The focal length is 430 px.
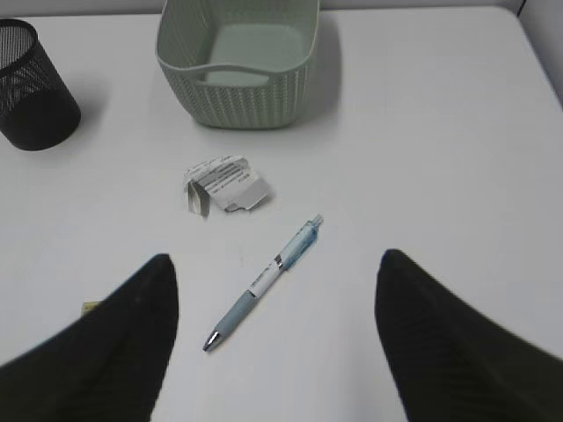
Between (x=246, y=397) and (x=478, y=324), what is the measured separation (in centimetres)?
26.0

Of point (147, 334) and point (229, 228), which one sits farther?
point (229, 228)

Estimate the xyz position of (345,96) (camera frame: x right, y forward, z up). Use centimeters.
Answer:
(6.7, 46.6, 10.7)

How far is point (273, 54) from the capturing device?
0.51 meters

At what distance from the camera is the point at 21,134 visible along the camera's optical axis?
42.4cm

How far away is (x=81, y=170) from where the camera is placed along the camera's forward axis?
1.398ft

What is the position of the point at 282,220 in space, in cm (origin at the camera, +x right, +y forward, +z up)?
(0.0, 38.4, -2.2)

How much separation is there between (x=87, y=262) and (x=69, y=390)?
0.34 metres

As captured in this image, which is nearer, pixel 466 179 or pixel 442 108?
pixel 466 179

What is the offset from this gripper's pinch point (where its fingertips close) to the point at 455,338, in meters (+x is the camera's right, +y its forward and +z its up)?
(0.032, -0.044, 0.000)

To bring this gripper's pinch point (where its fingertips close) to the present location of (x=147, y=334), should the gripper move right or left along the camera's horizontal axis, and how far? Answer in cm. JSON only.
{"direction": "left", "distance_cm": 2.9}

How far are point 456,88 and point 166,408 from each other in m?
0.41

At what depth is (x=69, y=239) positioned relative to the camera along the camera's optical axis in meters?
0.38

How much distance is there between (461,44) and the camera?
0.51 meters

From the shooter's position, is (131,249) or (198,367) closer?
(198,367)

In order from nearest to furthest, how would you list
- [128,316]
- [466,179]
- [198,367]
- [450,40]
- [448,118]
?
[128,316], [198,367], [466,179], [448,118], [450,40]

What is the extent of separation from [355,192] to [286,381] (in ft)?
0.57

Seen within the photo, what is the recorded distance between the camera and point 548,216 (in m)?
0.37

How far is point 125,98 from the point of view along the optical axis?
18.88 inches

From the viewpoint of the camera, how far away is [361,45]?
512 millimetres

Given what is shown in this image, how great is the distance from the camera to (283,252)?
0.36 m

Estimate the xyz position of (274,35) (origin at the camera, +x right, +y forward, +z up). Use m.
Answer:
(-0.010, 0.532, 0.196)

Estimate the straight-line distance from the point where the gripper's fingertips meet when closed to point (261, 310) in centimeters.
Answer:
22.8

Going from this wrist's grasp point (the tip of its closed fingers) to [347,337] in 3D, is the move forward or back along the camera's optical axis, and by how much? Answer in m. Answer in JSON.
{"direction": "forward", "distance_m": 0.203}

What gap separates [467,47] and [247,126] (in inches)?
10.86

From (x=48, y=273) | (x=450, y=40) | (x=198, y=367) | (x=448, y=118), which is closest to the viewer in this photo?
(x=198, y=367)

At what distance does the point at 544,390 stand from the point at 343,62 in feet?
1.55
